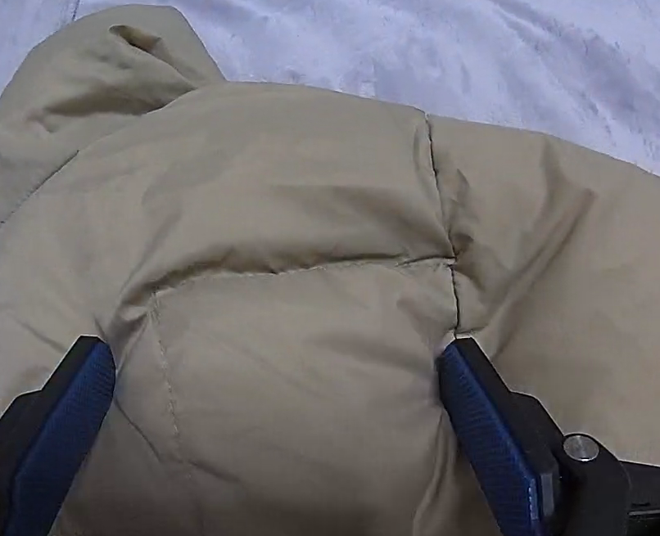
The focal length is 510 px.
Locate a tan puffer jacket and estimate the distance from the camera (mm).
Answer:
[273, 224], 110 mm

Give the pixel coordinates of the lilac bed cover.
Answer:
[601, 20]

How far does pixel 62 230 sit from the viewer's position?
0.109 m

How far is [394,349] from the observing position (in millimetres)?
108

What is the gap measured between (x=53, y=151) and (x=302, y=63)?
0.191 m

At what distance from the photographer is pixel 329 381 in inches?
3.99

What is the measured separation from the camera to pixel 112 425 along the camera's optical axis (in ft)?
0.316

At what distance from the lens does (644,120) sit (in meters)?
0.324

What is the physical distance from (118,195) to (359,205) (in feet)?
0.187

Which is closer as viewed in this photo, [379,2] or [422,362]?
[422,362]

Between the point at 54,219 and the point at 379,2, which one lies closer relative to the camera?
the point at 54,219

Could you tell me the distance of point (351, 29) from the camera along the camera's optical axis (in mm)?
300

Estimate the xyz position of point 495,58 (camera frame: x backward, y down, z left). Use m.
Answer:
(-0.312, -0.139, -0.117)

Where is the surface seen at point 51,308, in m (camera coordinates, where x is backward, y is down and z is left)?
(-0.103, 0.011, 0.063)

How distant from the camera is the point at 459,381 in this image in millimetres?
101

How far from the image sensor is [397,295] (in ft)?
0.376

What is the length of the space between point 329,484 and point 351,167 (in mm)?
72

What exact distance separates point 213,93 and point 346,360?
0.081 m

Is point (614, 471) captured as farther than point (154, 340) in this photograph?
No
